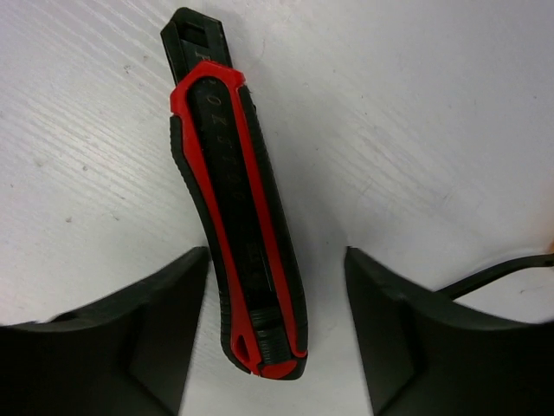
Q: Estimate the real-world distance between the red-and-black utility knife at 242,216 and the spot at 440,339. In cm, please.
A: 8.1 cm
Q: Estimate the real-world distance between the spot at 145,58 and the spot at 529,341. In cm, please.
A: 13.0 cm
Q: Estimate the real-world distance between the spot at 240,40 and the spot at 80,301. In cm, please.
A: 13.3 cm
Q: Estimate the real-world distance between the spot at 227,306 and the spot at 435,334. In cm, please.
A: 9.6 cm
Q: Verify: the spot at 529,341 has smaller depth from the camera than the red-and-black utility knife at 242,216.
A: yes
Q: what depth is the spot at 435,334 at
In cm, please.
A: 6.2 cm
